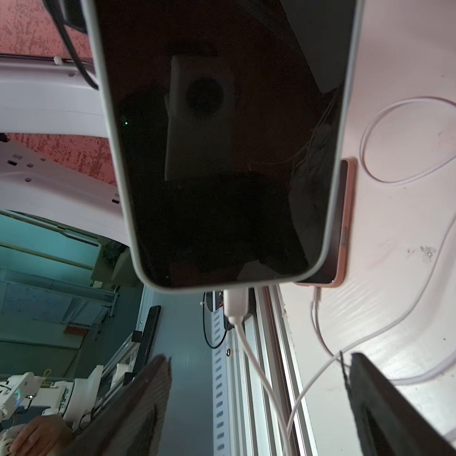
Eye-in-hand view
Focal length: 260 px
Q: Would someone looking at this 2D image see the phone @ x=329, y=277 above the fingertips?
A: yes
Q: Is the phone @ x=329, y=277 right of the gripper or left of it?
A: right
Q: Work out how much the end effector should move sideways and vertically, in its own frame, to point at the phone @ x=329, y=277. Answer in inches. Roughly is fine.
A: right: 3 / down: 3
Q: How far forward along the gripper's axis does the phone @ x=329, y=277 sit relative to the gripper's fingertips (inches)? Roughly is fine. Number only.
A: 6
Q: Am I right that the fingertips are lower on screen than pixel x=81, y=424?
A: no
